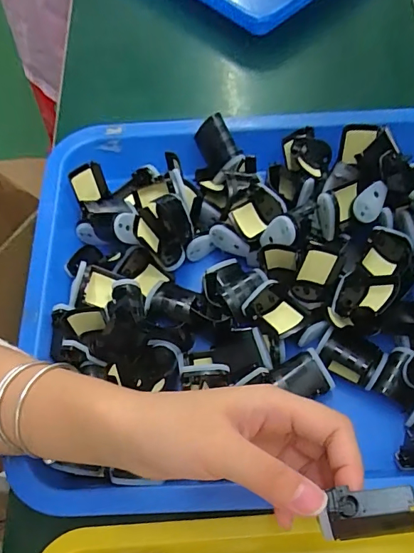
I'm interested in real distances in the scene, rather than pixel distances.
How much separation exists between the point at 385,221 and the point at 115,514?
0.989ft

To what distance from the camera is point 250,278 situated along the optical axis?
352mm

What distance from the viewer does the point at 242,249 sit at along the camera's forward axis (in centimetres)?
37.4

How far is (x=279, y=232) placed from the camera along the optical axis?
345mm

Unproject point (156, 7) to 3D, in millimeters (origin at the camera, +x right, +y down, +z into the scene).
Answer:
(-52, -299, 661)

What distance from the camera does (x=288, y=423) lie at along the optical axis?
186 millimetres

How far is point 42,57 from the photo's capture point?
1.301 metres

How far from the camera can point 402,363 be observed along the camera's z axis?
0.973 feet

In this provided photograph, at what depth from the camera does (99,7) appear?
69.2 centimetres

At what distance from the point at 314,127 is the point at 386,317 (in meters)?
0.185

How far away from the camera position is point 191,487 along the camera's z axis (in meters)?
0.245

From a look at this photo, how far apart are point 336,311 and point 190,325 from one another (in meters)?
0.114

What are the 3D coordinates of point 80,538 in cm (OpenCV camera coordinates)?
(-8.1, 16.6, 23.6)

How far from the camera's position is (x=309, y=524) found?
0.225 m

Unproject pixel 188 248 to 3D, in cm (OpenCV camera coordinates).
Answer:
(-1.1, -1.3, 38.2)

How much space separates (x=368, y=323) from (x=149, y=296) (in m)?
0.177

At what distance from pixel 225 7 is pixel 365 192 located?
337 millimetres

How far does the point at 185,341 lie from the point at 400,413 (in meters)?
0.174
